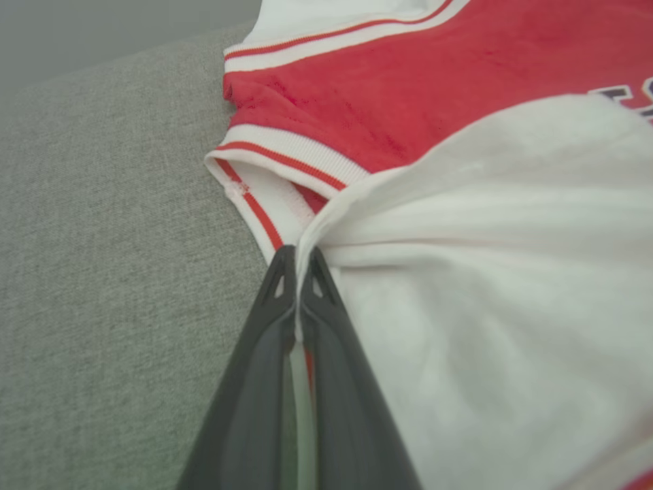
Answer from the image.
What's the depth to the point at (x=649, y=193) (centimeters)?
Around 10.7 centimeters

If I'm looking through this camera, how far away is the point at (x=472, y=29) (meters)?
Around 0.164 meters

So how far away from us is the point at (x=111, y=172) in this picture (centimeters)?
Around 13.5 centimeters

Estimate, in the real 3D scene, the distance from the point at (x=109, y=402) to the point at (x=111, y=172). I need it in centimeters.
Around 9.6 centimeters

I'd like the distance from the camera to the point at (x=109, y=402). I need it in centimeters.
Around 9.0 centimeters

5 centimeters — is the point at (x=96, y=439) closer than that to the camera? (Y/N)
N

